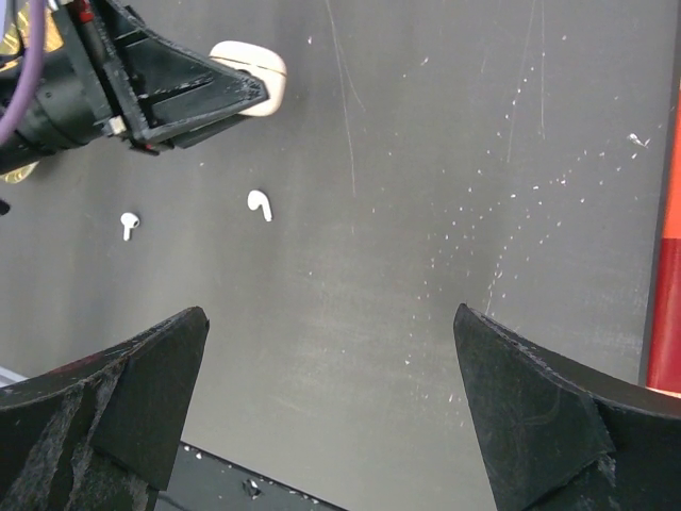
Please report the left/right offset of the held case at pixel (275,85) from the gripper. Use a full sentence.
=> The side-to-side move that centers the gripper on the held case at pixel (275,85) is 4.0 cm left.
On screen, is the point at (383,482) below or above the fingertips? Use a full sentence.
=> In the image, the point at (383,482) is below the fingertips.
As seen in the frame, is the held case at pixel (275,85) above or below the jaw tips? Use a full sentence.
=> The held case at pixel (275,85) appears above the jaw tips in the frame.
